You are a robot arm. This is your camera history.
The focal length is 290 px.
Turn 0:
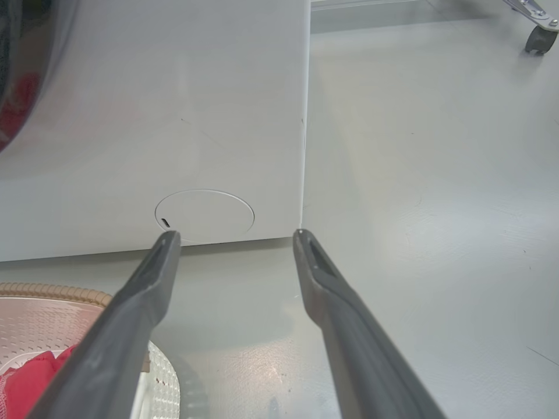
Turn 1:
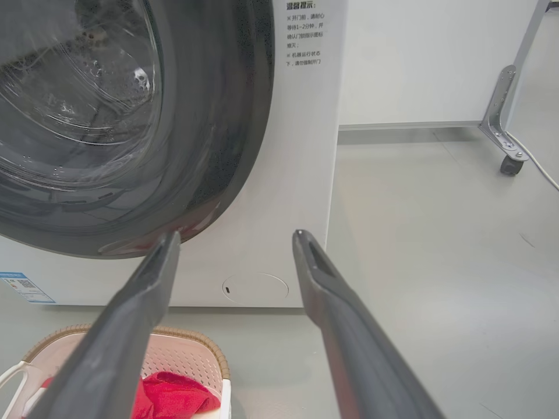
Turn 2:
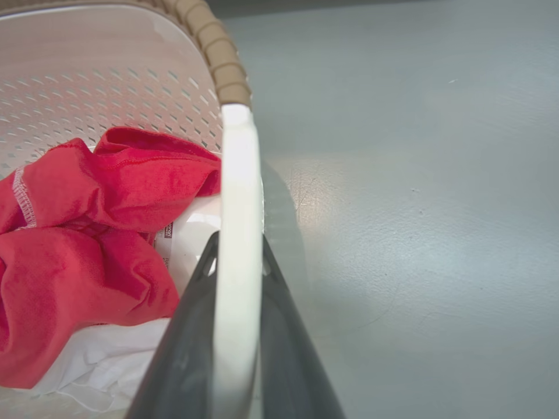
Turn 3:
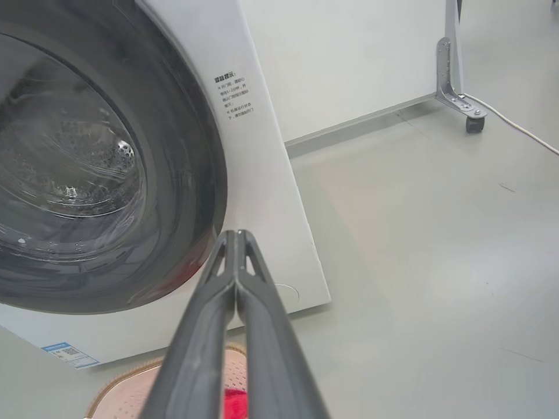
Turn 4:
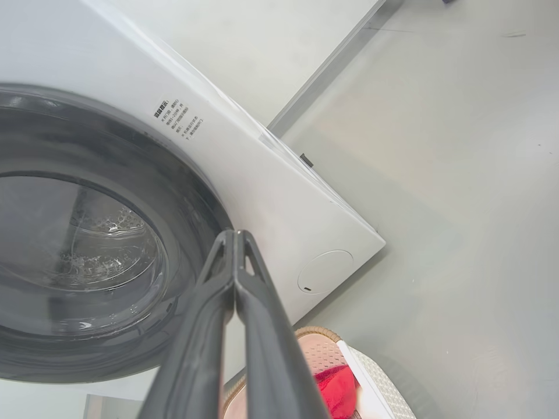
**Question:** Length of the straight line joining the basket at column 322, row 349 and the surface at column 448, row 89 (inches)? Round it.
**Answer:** 23

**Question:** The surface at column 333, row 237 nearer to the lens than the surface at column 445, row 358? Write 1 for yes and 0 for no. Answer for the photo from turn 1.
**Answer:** 0

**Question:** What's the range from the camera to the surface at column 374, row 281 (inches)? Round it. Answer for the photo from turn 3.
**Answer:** 24

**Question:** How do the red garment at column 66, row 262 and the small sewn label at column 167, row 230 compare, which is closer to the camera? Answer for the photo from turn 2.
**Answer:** red garment

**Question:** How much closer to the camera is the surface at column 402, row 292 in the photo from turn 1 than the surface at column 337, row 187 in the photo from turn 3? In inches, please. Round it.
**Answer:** 13

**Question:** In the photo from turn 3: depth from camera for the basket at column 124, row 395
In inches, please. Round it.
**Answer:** 16

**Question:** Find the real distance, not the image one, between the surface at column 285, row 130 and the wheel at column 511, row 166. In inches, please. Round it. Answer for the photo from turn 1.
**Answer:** 31

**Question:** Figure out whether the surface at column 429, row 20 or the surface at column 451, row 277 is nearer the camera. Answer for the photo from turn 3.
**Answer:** surface at column 451, row 277

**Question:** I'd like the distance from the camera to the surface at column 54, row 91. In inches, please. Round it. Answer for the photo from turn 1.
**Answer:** 12

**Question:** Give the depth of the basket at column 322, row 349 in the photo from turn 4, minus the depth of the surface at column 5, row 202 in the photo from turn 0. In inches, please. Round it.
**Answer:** 6

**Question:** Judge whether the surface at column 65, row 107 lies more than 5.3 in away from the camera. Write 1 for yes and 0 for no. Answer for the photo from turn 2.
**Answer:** 1

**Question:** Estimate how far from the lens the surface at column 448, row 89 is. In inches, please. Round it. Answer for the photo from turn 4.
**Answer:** 26

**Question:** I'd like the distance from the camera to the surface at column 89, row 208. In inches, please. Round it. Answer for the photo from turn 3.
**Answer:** 15

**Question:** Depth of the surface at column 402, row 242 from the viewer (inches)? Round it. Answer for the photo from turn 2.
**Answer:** 8

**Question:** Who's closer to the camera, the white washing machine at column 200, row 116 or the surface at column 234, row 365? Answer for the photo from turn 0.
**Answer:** white washing machine at column 200, row 116

